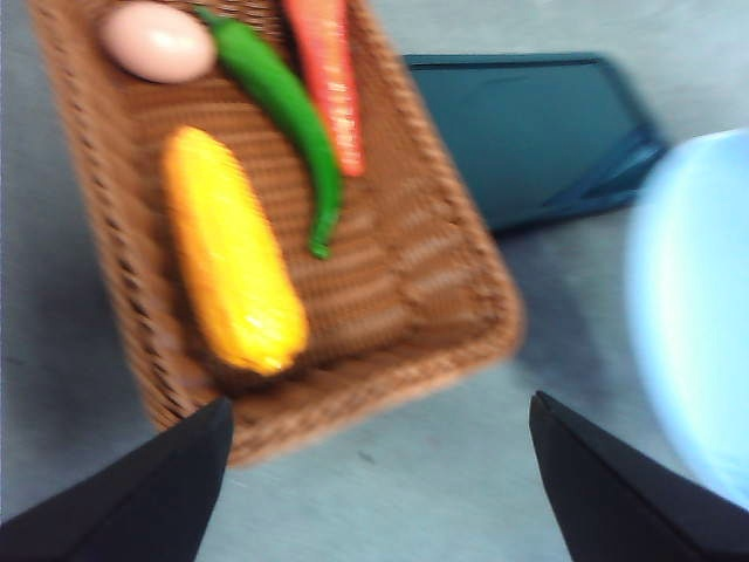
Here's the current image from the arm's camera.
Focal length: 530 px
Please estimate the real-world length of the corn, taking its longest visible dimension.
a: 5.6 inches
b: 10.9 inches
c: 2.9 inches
a: 5.6 inches

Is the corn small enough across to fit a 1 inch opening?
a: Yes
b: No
b: No

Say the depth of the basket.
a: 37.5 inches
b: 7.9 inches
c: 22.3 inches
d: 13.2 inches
d: 13.2 inches

